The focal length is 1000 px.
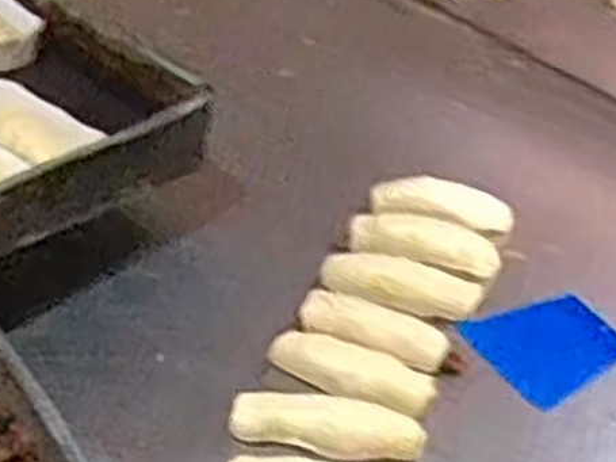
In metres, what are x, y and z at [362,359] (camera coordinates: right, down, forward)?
(0.033, 0.081, 0.638)

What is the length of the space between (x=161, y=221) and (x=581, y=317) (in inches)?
11.53

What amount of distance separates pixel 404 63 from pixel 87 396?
0.50 m

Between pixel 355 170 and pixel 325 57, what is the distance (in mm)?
117

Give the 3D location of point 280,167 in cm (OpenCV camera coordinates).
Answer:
(-2.7, -6.3, 99.4)

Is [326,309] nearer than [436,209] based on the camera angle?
Yes

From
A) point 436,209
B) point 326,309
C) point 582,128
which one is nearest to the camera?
point 326,309

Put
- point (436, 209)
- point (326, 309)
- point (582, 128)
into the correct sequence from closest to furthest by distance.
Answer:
point (326, 309)
point (436, 209)
point (582, 128)

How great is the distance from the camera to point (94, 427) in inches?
23.59

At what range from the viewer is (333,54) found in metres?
0.95

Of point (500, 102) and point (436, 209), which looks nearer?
point (436, 209)

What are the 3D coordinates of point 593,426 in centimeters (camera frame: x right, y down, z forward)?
(17.1, 11.8, 62.8)

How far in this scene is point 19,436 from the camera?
567 mm

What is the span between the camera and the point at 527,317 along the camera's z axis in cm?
69.0

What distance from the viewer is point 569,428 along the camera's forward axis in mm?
626

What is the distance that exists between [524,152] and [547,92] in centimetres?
5.9

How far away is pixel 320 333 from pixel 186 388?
0.10 m

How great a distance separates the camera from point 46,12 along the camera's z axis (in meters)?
0.82

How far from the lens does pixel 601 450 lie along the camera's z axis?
613 millimetres

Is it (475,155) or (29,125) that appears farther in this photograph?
(475,155)

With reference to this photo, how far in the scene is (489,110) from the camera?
941 millimetres

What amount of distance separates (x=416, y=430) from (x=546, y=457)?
7.6cm

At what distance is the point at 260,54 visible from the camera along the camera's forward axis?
94.0 centimetres
